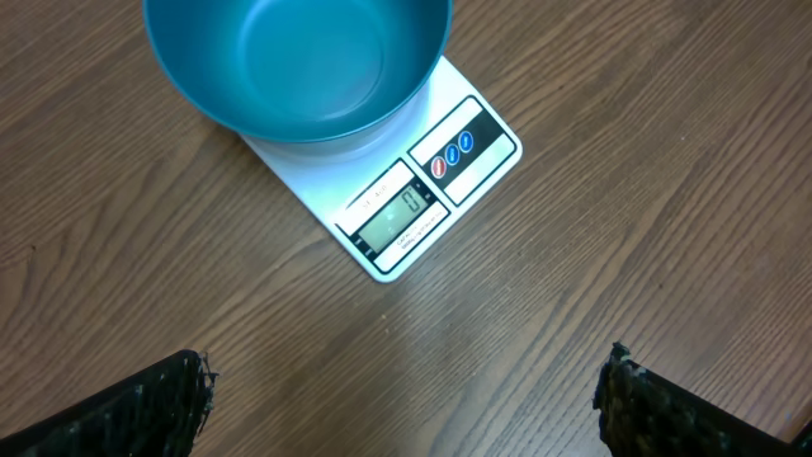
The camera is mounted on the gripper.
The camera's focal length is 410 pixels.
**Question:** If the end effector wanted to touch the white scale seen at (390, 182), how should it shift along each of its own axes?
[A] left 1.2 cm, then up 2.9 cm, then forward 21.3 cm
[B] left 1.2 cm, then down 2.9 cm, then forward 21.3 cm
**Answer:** [B]

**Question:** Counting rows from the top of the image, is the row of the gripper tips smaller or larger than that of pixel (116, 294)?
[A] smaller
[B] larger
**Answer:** [B]

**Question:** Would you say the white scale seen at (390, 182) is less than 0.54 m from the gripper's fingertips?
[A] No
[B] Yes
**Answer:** [B]

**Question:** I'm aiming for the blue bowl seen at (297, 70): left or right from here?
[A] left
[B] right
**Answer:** [A]

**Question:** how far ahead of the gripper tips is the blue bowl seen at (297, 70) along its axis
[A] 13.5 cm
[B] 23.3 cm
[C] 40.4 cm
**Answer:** [B]

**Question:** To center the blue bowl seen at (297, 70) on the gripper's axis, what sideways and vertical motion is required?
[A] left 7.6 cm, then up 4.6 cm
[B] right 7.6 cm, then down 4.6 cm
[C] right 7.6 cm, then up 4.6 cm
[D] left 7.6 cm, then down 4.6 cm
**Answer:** [A]

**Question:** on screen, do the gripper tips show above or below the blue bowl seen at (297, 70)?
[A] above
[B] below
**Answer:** [B]

